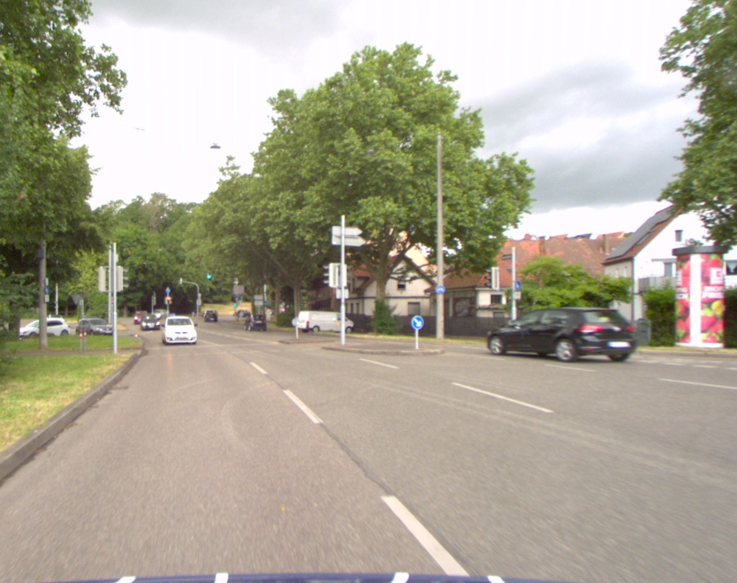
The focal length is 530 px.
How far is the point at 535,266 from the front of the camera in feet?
99.9

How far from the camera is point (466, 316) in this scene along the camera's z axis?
44053 mm

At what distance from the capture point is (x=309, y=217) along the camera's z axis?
3519 centimetres

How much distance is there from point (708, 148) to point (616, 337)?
18.0 m

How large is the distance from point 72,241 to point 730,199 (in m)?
28.5

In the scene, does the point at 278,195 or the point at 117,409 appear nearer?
the point at 117,409

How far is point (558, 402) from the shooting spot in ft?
31.9

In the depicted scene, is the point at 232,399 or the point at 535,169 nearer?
the point at 232,399

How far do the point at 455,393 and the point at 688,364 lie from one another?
28.7ft

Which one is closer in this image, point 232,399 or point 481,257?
point 232,399

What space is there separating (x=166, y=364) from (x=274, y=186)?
25.0 meters

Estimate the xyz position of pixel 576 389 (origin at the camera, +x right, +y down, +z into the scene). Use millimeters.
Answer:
(3521, 1808, 11015)

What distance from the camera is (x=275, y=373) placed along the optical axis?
43.5 ft

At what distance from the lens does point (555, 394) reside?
10597 mm

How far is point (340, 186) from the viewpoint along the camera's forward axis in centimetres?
3297

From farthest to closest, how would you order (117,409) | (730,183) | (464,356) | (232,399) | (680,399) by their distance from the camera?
(730,183), (464,356), (680,399), (232,399), (117,409)

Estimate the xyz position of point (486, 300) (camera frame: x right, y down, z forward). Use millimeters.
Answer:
(8306, 733, 45427)

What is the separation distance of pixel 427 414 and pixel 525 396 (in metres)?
2.50

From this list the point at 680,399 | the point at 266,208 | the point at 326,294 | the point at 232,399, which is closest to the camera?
the point at 232,399

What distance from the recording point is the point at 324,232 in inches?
1387

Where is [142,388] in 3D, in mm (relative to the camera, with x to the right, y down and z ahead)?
(-4913, 2122, 10716)

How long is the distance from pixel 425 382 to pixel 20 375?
9.67 meters

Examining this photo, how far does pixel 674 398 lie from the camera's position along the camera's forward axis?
33.9 ft
